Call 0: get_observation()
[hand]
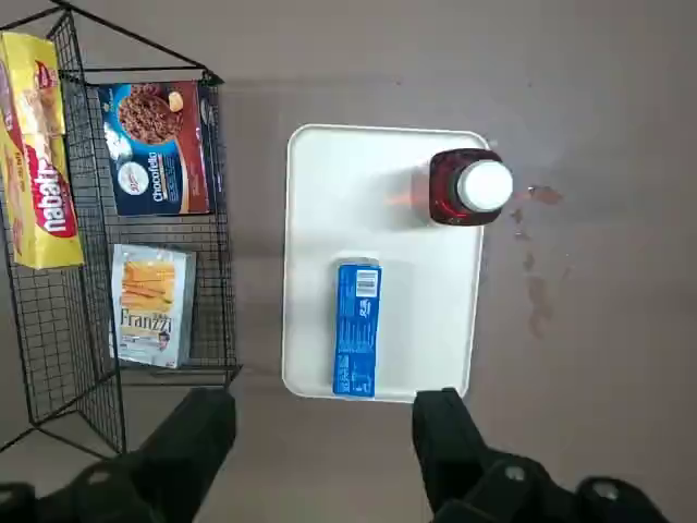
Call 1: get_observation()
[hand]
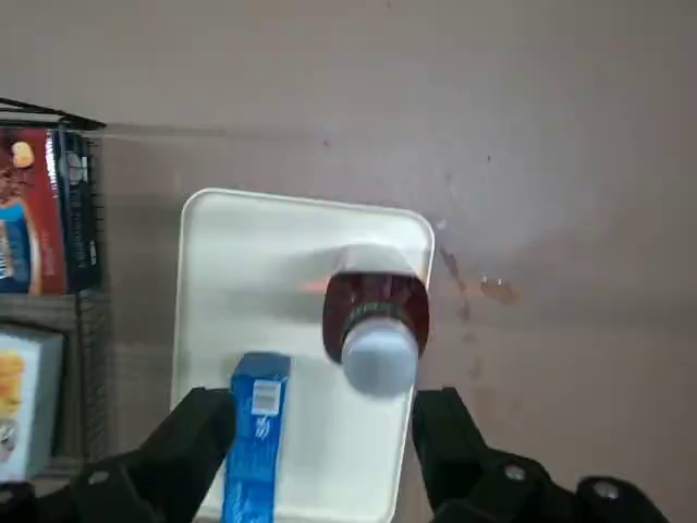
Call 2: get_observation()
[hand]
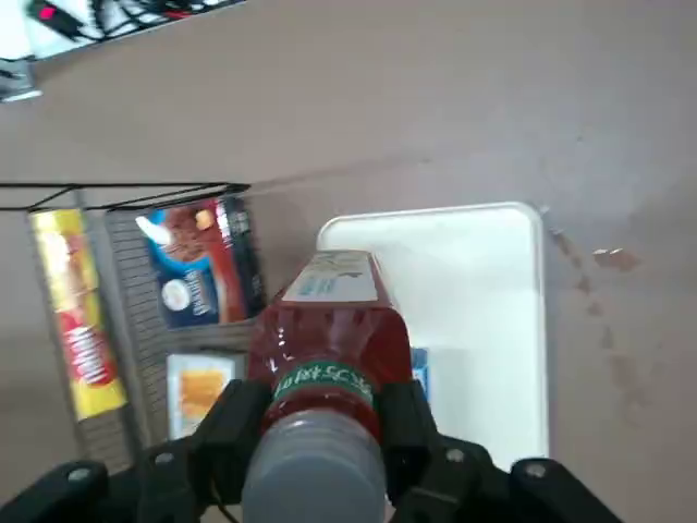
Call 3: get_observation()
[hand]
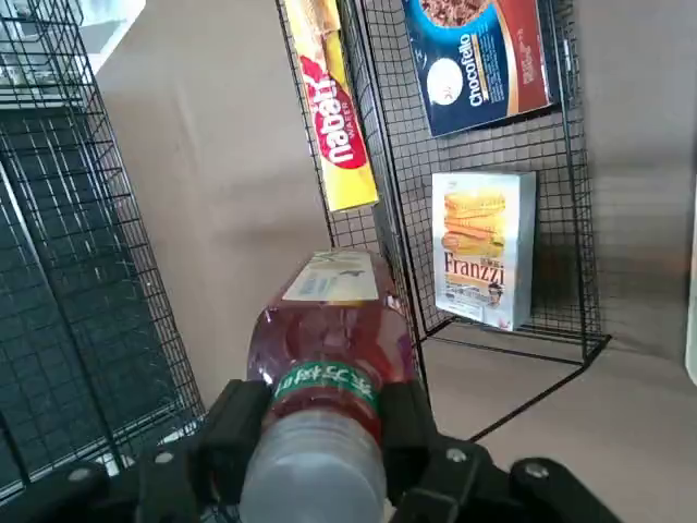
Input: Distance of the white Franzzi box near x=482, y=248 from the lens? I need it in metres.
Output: 0.424 metres.
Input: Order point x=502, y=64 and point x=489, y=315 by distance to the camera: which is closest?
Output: Point x=502, y=64.
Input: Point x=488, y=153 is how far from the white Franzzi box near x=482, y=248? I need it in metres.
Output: 0.104 metres.
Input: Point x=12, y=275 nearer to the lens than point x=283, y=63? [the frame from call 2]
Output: Nope.
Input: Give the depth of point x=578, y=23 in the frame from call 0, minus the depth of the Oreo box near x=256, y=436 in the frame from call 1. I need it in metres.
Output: 0.111 metres.
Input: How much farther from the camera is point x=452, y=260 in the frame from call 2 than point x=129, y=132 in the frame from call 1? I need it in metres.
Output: 0.078 metres.
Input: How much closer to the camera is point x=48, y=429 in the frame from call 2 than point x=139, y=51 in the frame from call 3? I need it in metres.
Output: 0.291 metres.
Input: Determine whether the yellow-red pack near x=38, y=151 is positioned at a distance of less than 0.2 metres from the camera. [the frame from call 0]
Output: Nope.
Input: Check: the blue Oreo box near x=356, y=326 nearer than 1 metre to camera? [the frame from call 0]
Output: Yep.
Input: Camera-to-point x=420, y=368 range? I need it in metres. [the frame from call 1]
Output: 0.475 metres.
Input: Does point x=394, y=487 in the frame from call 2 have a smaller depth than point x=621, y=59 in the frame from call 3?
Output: Yep.
